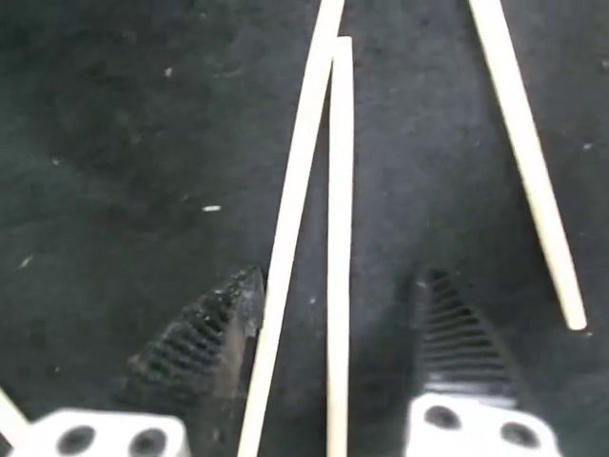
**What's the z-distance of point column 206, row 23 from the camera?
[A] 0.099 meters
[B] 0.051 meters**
[A] 0.099 meters

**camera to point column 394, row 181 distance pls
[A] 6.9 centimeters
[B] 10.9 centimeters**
[B] 10.9 centimeters

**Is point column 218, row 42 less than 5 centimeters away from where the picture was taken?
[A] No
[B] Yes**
[A] No

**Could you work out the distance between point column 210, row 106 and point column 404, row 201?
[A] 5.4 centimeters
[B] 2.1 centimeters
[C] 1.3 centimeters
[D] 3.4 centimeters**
[A] 5.4 centimeters

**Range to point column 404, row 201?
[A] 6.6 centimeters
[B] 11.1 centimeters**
[B] 11.1 centimeters

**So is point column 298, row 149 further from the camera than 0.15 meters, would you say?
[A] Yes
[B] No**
[B] No

